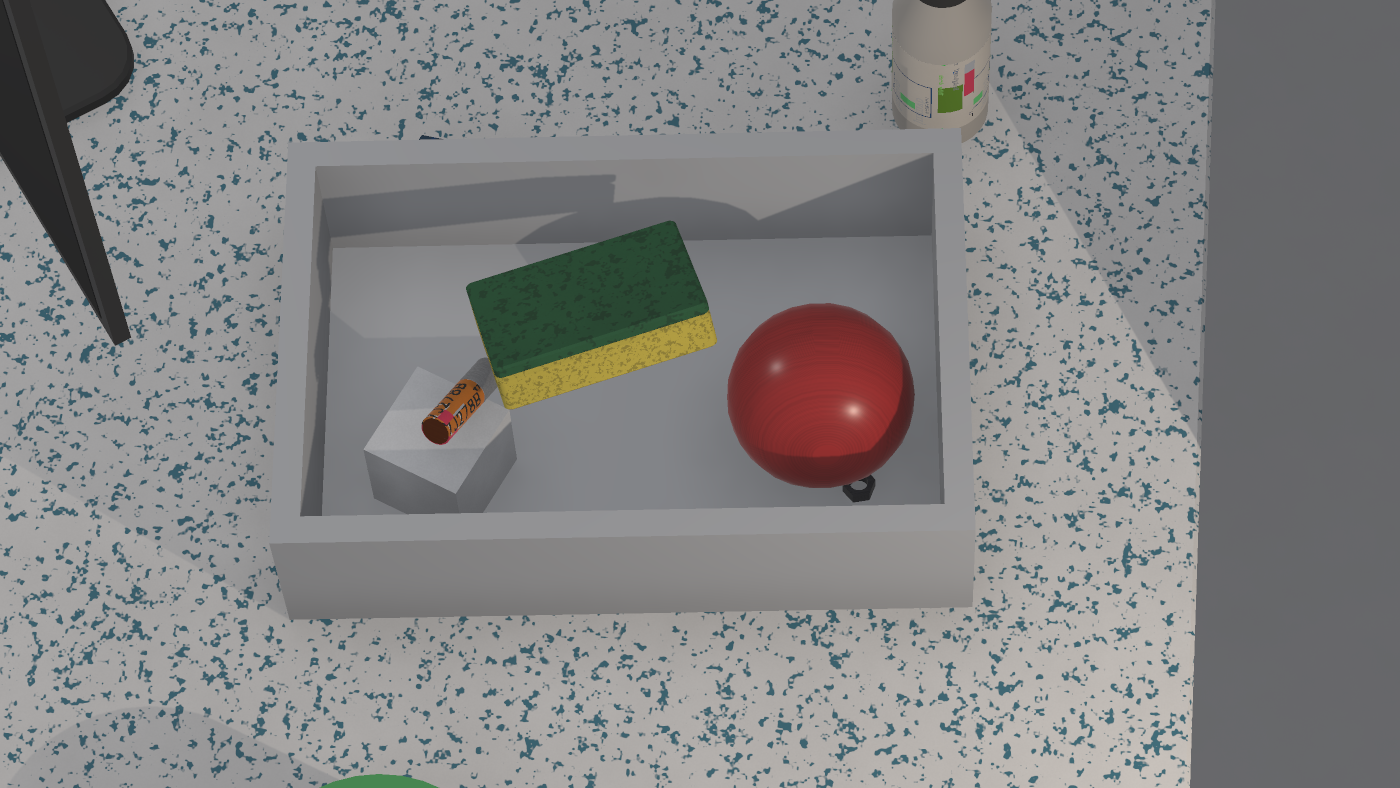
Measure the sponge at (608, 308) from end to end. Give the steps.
Actual size ≈ 9.7 cm
Endpoints: (485, 348), (698, 280)
Size in pixels = √((698 − 485)² + (348 − 280)²) = 224 px
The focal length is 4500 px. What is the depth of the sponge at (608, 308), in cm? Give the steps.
Depth = focal length × actual size / size in pixels = 4500 × 9.7 / 224 = 194.9 cm
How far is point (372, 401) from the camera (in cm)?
202.5
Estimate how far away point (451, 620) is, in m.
1.98
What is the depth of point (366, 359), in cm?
203.5
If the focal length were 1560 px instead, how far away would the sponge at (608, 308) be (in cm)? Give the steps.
Depth = focal length × actual size / size in pixels = 1560 × 9.7 / 224 = 67.6 cm
